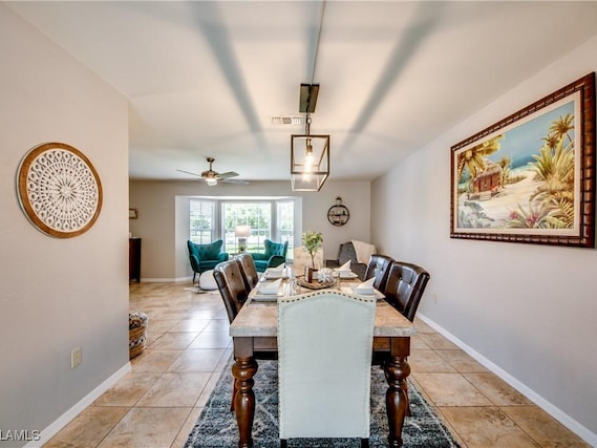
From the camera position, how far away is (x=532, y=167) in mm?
1904

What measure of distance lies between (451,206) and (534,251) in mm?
1027

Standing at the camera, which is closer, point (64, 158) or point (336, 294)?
point (336, 294)

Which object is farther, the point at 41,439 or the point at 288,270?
the point at 288,270

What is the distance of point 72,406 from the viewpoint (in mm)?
1814

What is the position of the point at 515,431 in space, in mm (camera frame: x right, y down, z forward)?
(1360, 1299, 1639)

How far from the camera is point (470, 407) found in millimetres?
1859

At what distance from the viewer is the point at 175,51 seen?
173 centimetres

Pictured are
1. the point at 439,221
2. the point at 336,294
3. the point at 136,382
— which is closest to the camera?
the point at 336,294

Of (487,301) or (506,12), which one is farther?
(487,301)

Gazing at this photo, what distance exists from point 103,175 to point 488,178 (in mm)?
3204

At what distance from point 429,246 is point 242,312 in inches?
109

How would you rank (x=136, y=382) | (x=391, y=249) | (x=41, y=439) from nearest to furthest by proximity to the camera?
(x=41, y=439) < (x=136, y=382) < (x=391, y=249)

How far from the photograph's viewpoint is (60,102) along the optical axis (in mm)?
1732

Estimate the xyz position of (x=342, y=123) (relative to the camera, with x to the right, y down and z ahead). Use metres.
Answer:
(0.48, -1.08, 2.85)

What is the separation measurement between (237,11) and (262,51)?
1.07 feet

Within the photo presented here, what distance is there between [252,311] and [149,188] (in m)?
5.93

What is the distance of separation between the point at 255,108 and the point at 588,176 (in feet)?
8.03

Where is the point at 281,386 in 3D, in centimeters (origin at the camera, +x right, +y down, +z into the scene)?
(-8, 78, 129)

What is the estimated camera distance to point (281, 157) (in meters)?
4.23

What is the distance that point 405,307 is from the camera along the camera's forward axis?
173 centimetres

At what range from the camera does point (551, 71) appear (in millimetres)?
1809

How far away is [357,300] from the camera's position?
1.18 meters
